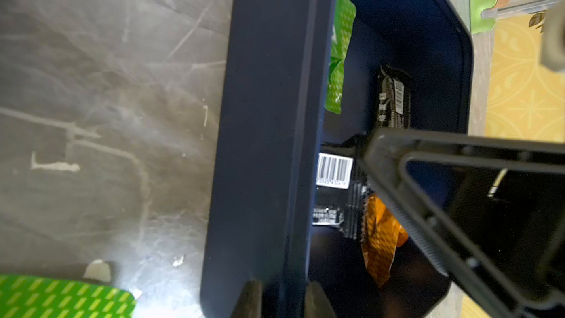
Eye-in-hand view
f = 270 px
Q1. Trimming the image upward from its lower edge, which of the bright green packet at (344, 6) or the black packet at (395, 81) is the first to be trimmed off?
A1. the black packet

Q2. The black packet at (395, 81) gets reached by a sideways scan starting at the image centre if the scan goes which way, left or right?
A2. right

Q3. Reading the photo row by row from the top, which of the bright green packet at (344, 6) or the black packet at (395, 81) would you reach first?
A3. the bright green packet

